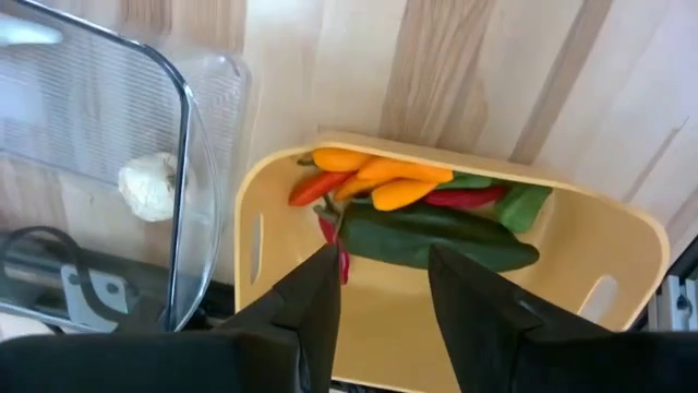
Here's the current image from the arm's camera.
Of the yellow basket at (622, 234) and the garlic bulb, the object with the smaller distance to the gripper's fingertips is the yellow basket.
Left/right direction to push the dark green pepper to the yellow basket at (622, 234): right.
